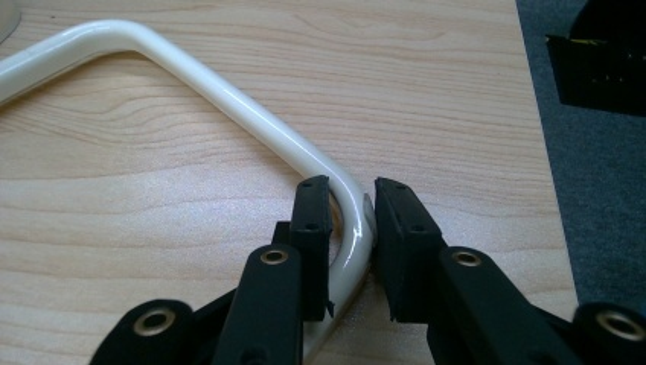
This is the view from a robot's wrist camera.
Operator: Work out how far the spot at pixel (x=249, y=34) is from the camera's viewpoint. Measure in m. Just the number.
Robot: 0.165
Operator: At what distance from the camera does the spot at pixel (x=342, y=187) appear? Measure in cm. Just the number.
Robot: 9.2
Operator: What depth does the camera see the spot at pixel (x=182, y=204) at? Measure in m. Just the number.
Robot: 0.118
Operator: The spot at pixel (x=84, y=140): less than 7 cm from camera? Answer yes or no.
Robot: No
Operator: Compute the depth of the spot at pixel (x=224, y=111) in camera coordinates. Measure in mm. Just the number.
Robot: 128
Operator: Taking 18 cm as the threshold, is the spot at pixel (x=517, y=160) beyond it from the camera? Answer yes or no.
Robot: No
